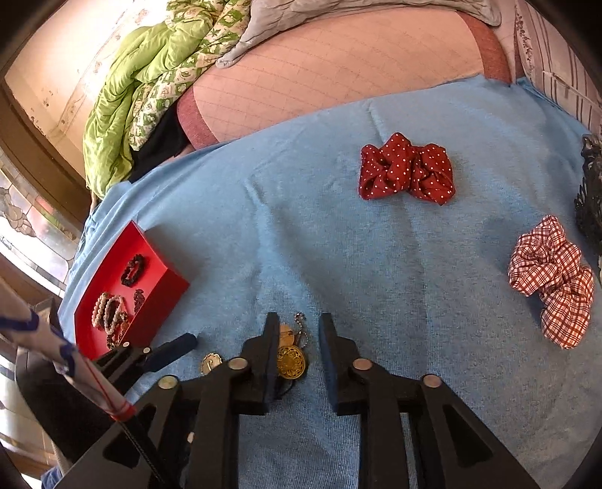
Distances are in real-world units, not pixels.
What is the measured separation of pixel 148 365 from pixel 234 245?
0.150 m

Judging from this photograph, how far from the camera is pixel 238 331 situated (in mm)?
182

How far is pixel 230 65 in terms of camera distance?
0.336 meters

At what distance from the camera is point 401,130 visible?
23.7cm

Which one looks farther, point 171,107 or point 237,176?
point 171,107

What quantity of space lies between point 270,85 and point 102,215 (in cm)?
63.4

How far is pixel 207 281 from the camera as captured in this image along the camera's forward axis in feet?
0.746

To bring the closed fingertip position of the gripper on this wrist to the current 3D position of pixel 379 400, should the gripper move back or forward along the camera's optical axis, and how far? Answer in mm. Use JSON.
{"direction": "back", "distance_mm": 70}

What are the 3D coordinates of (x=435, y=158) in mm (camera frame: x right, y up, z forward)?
(119, 87, 159)

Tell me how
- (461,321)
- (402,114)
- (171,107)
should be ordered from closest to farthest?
(461,321) → (402,114) → (171,107)

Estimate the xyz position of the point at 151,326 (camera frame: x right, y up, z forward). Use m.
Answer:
(-0.162, -0.074, 0.212)

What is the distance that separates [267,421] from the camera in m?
0.131

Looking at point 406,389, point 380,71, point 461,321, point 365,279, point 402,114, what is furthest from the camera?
point 380,71

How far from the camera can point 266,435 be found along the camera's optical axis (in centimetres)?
12.5

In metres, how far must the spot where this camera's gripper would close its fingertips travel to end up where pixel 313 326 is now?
0.034

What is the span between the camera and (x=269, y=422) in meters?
0.130

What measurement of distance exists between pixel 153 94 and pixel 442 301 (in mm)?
669

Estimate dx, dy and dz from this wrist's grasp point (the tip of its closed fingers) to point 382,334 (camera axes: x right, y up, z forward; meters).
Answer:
(0.054, -0.012, 0.008)

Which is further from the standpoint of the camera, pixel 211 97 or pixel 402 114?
pixel 211 97

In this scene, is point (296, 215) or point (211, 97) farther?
point (211, 97)

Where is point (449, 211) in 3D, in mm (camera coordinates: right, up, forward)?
(127, 40, 159)

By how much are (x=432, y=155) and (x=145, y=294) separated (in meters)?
0.365

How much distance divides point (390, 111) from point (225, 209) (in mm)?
281

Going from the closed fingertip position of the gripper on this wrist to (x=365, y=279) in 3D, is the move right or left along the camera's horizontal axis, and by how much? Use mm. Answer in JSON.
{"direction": "right", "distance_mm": 49}

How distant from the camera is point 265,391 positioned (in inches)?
2.72

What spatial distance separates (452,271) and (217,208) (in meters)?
0.281

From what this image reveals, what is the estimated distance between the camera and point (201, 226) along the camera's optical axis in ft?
0.944
